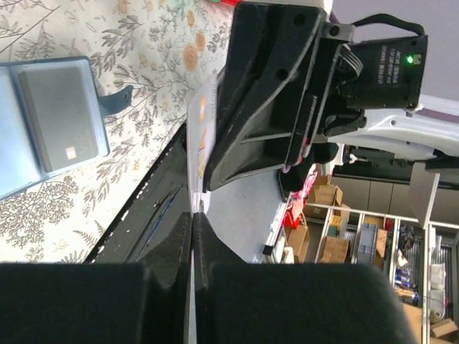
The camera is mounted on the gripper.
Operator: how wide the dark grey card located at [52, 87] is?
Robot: Around 53 mm across.
